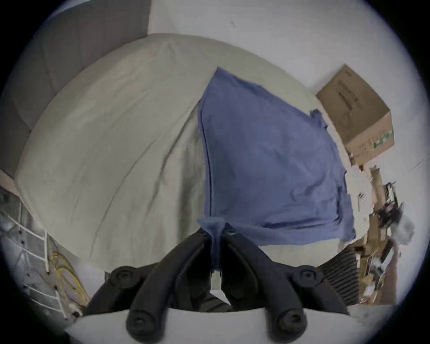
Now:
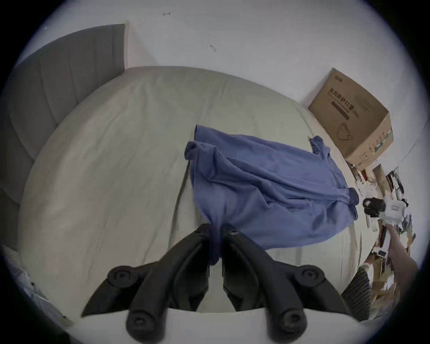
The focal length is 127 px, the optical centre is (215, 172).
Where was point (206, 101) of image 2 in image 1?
[225, 62]
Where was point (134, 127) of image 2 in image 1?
[166, 66]
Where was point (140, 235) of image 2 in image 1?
[165, 118]
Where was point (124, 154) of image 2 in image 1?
[159, 77]
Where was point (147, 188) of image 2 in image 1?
[176, 94]
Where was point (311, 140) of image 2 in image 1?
[311, 111]
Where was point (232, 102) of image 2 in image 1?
[246, 67]
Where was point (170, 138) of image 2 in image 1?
[196, 74]
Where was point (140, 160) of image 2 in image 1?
[172, 81]
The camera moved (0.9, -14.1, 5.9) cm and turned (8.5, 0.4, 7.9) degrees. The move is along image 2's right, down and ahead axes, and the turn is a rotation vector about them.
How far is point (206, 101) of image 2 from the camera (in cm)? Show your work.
Same point in image 1: (225, 62)
Lens distortion: too large to triangulate
Estimated depth: about 38.0 cm
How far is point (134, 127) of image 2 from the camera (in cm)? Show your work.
Same point in image 1: (166, 66)
Lens distortion: too large to triangulate
Estimated depth: about 25.2 cm
